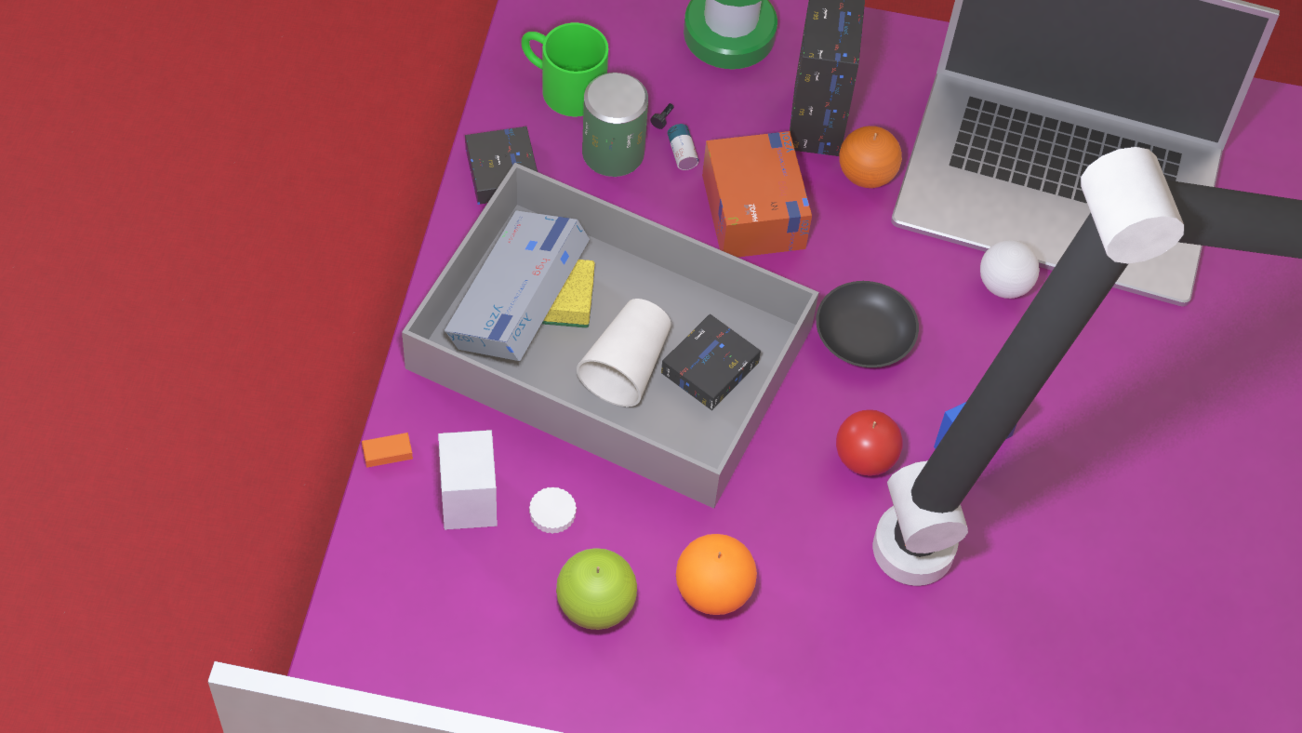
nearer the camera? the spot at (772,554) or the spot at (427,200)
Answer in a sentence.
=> Of the spot at (772,554) and the spot at (427,200), the camera is closer to the spot at (772,554).
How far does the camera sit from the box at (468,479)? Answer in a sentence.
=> The depth of the box at (468,479) is 2.23 m.
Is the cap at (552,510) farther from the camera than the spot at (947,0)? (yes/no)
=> no
